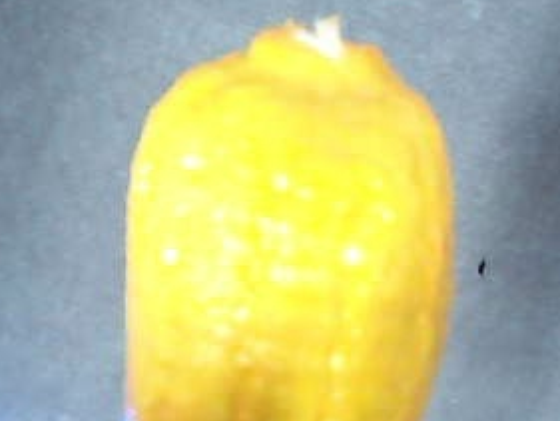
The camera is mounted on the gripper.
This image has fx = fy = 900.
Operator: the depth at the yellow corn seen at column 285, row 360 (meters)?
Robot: 0.095 m
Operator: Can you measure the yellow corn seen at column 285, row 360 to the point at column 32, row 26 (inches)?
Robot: 11.1 in
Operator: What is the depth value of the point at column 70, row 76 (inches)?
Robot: 13.6 in
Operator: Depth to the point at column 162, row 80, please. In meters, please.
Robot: 0.344 m
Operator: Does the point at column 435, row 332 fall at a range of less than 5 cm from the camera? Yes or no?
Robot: no
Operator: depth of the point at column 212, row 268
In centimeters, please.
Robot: 9.5 cm
